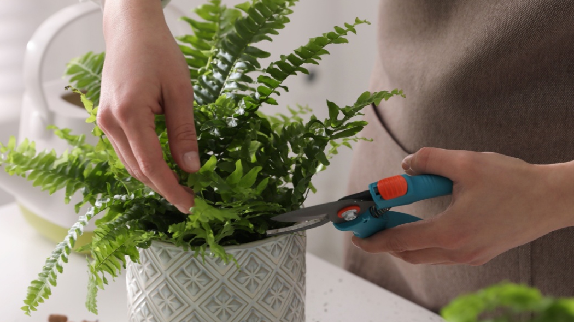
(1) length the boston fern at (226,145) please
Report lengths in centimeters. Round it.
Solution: 33cm
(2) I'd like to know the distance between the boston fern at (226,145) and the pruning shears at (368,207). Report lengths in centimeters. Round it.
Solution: 12cm
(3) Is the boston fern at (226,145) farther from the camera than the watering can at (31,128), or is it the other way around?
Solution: the watering can
